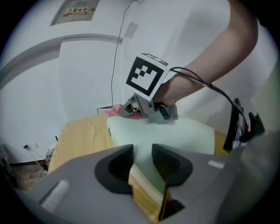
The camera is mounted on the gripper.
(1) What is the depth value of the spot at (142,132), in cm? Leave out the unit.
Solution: 13.9
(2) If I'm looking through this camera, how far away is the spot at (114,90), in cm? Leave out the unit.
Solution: 70.4
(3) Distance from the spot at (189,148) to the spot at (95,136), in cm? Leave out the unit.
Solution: 27.9
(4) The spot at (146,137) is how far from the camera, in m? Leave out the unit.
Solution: 0.129
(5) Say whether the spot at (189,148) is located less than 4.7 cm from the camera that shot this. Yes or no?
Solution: No
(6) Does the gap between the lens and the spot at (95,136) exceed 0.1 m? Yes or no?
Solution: Yes
